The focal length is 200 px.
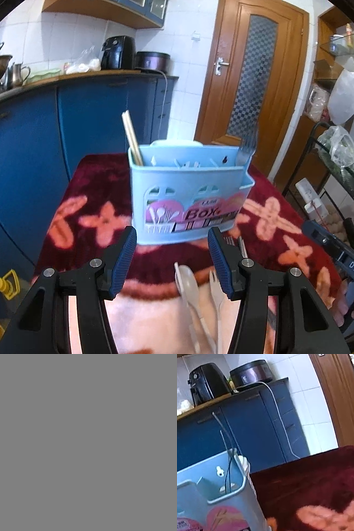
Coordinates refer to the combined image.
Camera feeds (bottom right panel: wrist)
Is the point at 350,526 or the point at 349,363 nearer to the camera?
the point at 350,526

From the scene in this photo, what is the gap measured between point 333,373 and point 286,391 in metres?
0.426

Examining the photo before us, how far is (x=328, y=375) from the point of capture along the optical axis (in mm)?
1354

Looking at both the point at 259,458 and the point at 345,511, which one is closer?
the point at 345,511

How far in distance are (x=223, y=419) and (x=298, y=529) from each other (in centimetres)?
86.1

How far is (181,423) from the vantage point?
834mm

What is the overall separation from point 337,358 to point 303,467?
1149 mm

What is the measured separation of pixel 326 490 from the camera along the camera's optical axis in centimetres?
33.3

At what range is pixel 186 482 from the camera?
20.4 cm

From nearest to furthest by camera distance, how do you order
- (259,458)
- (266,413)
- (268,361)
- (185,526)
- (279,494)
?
(185,526), (279,494), (259,458), (266,413), (268,361)

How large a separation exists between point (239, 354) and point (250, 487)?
172.5 centimetres

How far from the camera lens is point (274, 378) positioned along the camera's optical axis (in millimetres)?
1630

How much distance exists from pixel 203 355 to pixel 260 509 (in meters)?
1.705

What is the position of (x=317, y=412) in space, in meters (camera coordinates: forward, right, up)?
(1.572, 0.427, 0.268)

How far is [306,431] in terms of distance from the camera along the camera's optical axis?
5.574 feet

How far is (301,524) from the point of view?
0.269 m

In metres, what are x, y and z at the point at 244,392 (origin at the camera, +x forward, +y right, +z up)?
(1.164, -0.122, 0.314)

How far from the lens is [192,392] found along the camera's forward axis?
121.5cm

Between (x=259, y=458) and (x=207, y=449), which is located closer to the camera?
(x=207, y=449)

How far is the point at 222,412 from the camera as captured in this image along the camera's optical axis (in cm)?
103.8

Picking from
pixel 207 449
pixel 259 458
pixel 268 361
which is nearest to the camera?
pixel 207 449

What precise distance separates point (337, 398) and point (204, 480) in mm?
1353

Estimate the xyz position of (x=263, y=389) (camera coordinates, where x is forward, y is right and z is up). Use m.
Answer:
(1.340, -0.007, 0.380)
